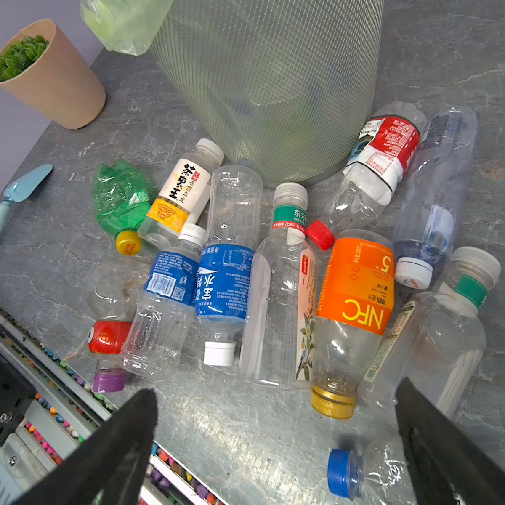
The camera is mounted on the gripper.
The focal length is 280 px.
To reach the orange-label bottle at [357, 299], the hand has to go right.
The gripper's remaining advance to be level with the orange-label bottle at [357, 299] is 144 millimetres.
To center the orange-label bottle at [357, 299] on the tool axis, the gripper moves 76 millimetres to the right and 69 millimetres down.
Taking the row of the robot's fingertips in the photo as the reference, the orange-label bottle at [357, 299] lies above it.
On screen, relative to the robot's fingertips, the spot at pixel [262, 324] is higher.
